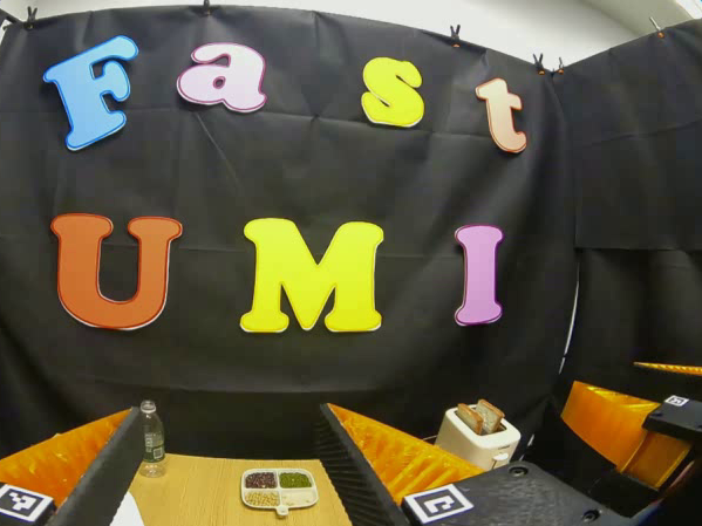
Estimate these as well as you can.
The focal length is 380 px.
> closer one? the bottle seen at <152, 437> / the wooden table seen at <199, 525>
The wooden table.
> Does the toaster seen at <477, 434> sit beyond the 0.3m mark from the camera? Write 1 for yes and 0 for no.
1
> how far past the small divided dish seen at <280, 489> is point <421, 225>, depth-wise
About 0.295m.
> Say the depth of point <294, 149>.
About 0.791m.
